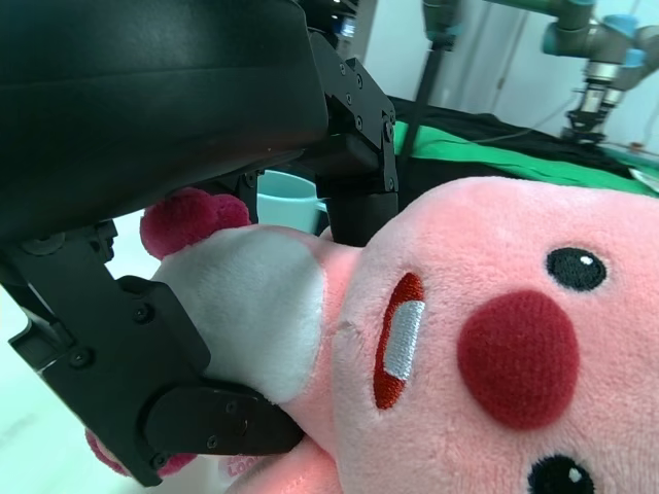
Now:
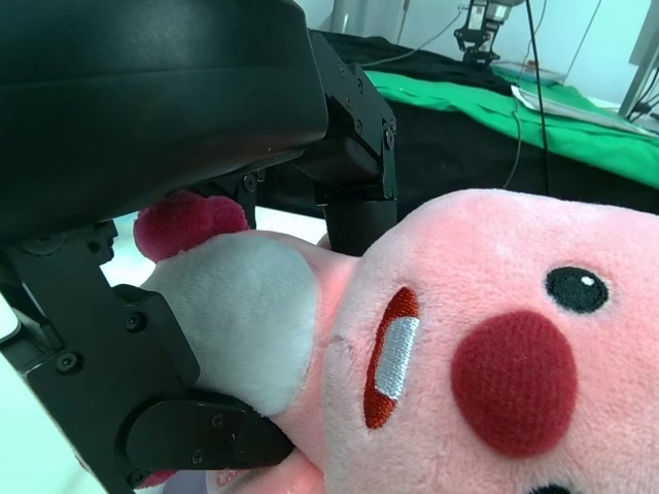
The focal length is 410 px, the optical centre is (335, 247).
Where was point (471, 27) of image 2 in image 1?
[585, 109]
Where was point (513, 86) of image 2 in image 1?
[632, 170]
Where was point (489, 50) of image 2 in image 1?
[598, 132]
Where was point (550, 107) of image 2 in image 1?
out of view
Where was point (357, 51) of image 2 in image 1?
[470, 127]
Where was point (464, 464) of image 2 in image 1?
moved
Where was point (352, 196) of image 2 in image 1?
moved
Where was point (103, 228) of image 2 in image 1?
on the gripper
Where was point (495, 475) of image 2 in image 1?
moved
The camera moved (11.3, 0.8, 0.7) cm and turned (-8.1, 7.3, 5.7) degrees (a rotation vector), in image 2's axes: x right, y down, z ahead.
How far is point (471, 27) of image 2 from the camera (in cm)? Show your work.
Same point in image 1: (585, 109)
Lens distortion: small
Without the rotation = (585, 109) rotated by (8.1, -7.3, -5.7) degrees = (514, 30)
Disparity in x = 514 - 471 = 43 px
Pixels from centre = 514 - 335 = 179 px
Depth = (focal length * move right - pixels from centre * move ahead) / disparity = (410 * 11.3 - 179 * 0.7) / 43 = (4633 - 125.3) / 43 = 4507.7 / 43 = 104.8 cm
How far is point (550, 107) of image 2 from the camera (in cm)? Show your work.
Same point in image 1: out of view, so can't triangulate
Depth ≈ 83.4 cm
